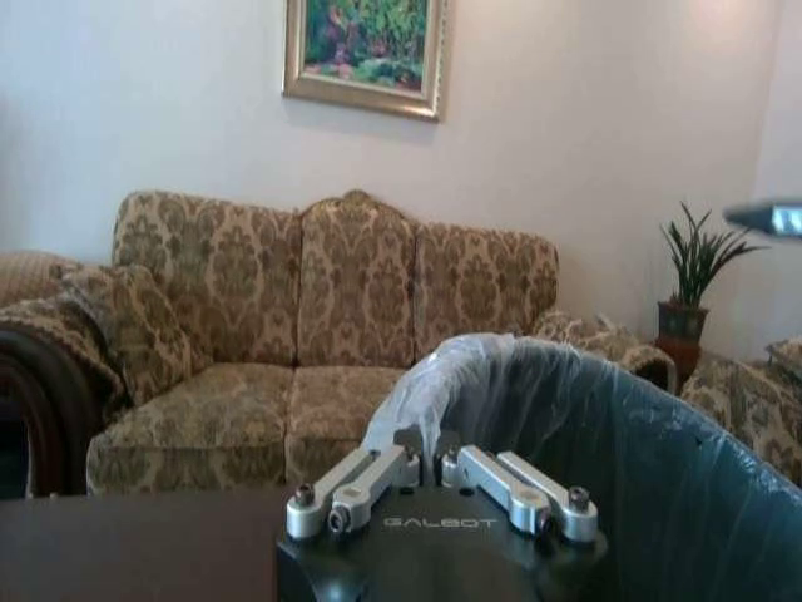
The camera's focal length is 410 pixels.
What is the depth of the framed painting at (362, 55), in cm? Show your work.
Real size ≈ 79.9 cm
Edge pixels: (286, 52), (442, 60)
Apparent size = √((442 - 286)² + (60 - 52)²) = 156 px
Distance = focal length × real size / apparent size = 410 × 79.9 / 156 = 210.0 cm
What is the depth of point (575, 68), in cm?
234.9
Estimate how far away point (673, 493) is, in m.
0.255
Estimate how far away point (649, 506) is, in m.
0.264
